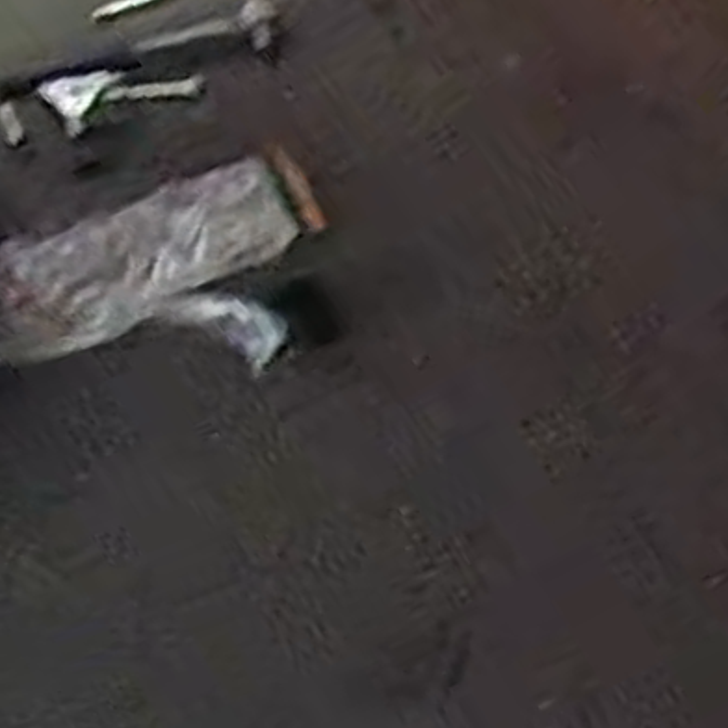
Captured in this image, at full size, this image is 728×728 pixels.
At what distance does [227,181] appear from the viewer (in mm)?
1558

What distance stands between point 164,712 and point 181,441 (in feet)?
1.08

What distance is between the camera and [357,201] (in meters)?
1.55

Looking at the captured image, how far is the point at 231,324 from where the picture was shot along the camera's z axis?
1429mm

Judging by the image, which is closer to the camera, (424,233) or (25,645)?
(25,645)

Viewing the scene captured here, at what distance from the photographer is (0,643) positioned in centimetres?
144.7

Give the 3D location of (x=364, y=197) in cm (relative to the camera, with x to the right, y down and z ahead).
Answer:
(0.2, -19.2, 156.2)

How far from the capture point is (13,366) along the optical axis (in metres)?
1.41

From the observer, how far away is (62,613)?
57.87 inches

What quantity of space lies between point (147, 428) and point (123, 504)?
0.312 feet

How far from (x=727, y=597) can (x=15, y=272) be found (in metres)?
0.89

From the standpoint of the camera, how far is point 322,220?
1.51 metres

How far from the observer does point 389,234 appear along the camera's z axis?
157.2 cm

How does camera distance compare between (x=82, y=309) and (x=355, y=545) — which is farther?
(x=355, y=545)

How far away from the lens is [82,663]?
4.918 feet

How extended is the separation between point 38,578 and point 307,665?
0.34m

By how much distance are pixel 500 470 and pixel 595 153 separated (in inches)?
17.34

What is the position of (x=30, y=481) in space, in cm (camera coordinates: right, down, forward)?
(-35.4, 12.8, 142.2)

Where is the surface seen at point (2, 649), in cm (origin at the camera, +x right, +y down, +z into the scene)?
(-39.7, 31.5, 145.1)

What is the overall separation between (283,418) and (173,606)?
0.840 feet
